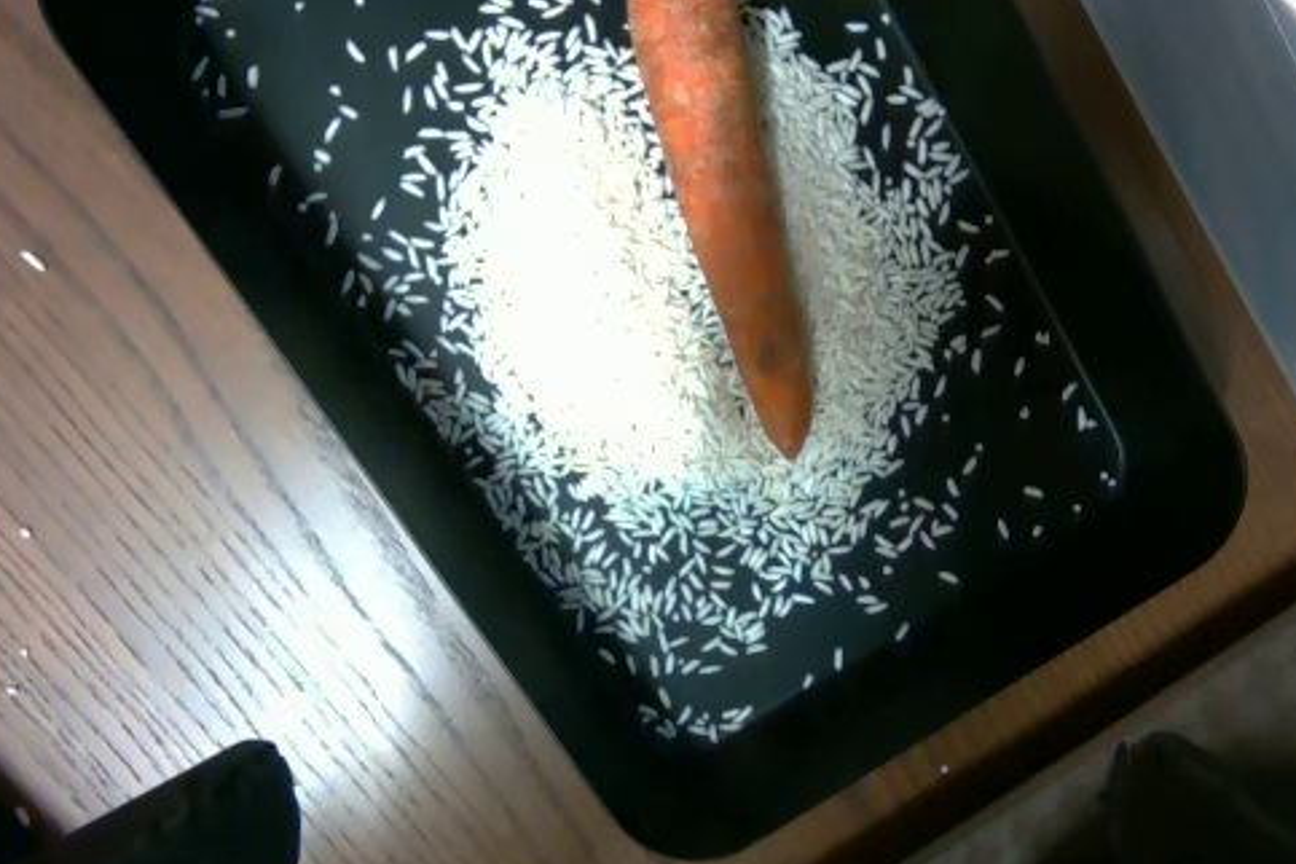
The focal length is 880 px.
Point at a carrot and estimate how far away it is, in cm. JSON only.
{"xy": [688, 36], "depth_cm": 20.4}
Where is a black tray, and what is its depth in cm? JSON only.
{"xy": [701, 795], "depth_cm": 25.2}
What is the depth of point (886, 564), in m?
0.258
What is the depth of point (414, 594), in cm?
25.3
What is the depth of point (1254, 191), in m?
0.219
